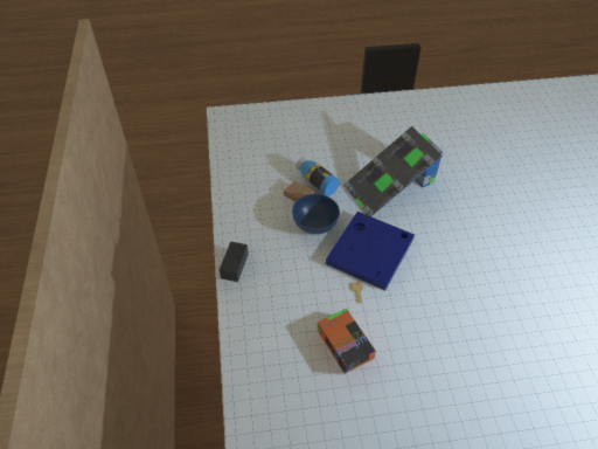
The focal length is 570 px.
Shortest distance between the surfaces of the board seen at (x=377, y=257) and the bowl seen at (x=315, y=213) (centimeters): 2.1
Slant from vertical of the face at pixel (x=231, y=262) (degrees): 89
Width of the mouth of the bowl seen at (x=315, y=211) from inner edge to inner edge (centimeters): 8.9
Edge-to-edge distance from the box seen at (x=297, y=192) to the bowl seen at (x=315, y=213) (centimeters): 1.0
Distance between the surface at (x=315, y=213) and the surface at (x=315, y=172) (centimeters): 8.8
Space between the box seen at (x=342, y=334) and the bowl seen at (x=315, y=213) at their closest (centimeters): 17.4
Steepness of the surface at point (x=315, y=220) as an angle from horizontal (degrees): 0
